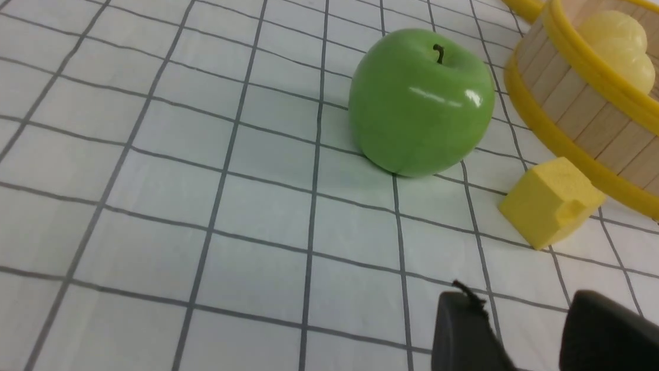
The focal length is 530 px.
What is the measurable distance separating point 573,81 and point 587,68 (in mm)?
13

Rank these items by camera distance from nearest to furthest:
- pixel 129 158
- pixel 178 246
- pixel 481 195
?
pixel 178 246 < pixel 129 158 < pixel 481 195

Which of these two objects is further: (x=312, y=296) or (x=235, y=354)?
(x=312, y=296)

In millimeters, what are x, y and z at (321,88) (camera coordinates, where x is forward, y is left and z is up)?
(347, 5, 63)

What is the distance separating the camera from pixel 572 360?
0.375ft

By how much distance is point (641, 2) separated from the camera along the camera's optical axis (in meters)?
0.483

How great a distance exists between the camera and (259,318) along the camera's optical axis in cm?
21.8

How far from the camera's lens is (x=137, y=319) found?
0.659 ft

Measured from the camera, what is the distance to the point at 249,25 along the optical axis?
372mm

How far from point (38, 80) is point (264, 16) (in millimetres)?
168

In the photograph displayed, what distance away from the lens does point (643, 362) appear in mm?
90

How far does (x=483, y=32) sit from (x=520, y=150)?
0.542 feet

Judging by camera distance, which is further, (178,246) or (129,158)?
(129,158)

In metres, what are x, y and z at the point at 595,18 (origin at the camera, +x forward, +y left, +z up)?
(0.444, -0.216, 0.136)

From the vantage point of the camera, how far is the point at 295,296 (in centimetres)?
23.1

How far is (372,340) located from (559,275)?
129 millimetres

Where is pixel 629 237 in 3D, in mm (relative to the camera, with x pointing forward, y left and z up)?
(344, -190, -33)

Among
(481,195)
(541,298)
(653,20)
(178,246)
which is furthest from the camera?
(653,20)

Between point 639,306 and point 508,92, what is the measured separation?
191mm

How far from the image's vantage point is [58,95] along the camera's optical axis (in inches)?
10.56

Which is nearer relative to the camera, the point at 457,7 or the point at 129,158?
the point at 129,158

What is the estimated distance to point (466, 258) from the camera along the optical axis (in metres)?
0.282
